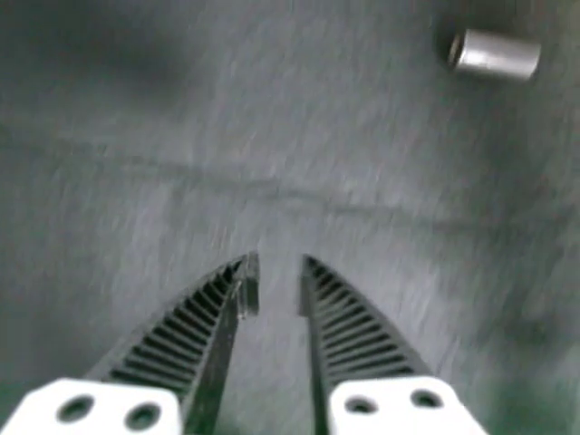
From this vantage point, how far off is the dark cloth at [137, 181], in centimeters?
20.6 cm

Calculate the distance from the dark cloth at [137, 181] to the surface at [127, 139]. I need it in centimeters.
2.1 cm

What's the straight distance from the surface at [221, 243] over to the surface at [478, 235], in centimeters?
13.3 cm

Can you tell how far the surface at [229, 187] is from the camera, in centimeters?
20.7 cm

